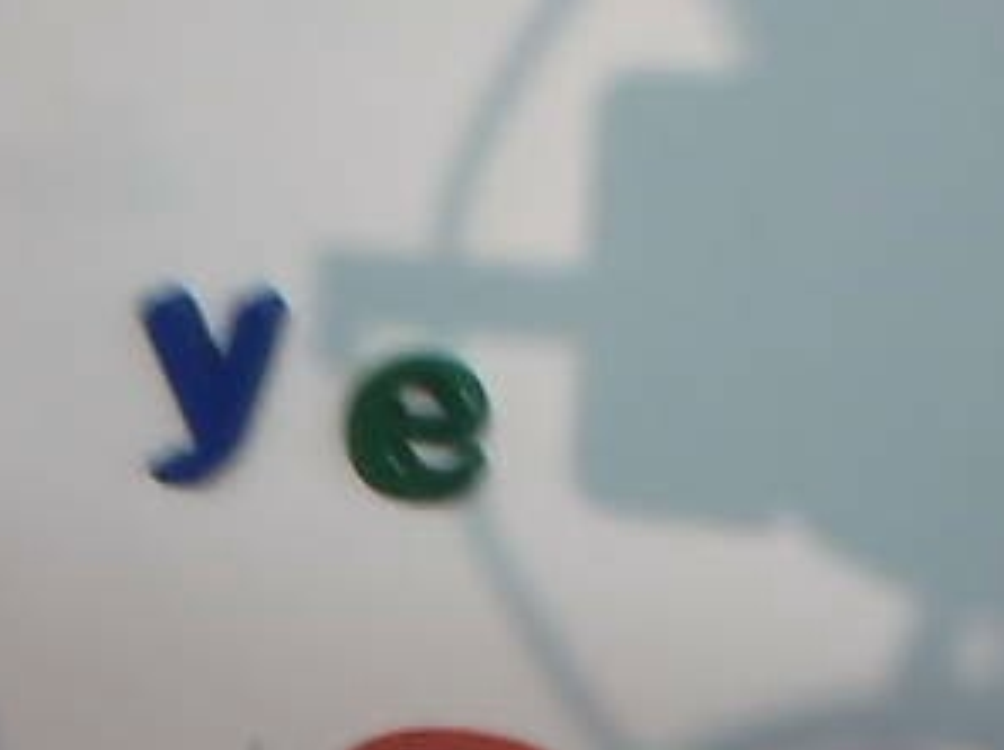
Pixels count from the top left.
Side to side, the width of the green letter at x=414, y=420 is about 0.022 m.
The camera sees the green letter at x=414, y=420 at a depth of 0.236 m.
